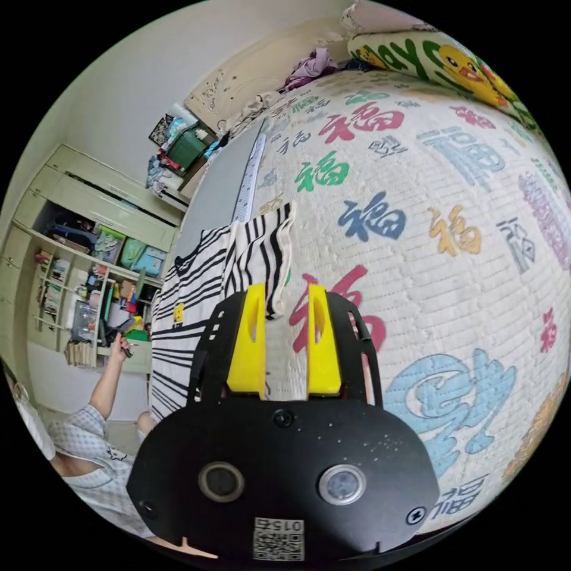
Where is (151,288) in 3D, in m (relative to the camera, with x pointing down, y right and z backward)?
(-0.028, -1.659, -1.678)

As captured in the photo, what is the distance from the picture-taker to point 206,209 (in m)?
0.521

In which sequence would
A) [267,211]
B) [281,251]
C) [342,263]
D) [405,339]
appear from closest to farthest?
[405,339], [342,263], [281,251], [267,211]

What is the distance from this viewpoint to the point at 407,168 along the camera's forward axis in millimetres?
162

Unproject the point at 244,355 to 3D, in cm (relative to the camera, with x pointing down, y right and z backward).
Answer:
(2.9, -1.9, -7.1)

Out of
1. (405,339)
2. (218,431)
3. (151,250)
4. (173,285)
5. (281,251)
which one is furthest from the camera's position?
(151,250)

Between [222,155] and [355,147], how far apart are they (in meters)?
0.888

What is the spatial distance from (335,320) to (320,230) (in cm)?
16.8

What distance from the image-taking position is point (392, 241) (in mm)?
160

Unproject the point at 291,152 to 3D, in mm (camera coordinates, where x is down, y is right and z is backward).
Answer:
(-341, 11, -335)

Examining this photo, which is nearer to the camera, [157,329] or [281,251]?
[281,251]

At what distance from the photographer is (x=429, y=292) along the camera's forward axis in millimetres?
128

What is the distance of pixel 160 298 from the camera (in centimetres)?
55.1

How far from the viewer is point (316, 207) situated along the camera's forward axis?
0.235 metres

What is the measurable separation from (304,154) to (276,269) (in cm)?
27.7

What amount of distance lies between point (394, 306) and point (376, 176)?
0.185 m

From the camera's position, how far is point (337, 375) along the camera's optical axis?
2.48 inches

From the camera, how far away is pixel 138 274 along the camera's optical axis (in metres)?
1.565

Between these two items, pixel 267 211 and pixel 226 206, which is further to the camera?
pixel 226 206

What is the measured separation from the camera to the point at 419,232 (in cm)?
14.4

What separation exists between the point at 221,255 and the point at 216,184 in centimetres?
43.9

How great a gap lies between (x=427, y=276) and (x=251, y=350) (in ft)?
0.561

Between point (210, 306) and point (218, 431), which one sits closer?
point (218, 431)
